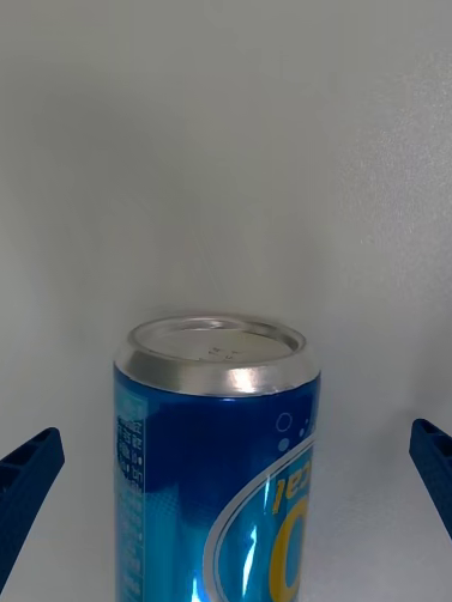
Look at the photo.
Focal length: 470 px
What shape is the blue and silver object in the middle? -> It is a cylinder.
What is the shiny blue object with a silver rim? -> It is a drink can.
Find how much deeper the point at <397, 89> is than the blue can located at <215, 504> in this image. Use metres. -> 0.023 m.
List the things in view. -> a blue can, two dark gripper fingertips, a pale grey surface
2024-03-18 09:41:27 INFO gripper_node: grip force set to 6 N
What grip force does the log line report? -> The log reports a grip force of 6 N.
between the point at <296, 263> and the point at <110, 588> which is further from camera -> The point at <110, 588>.
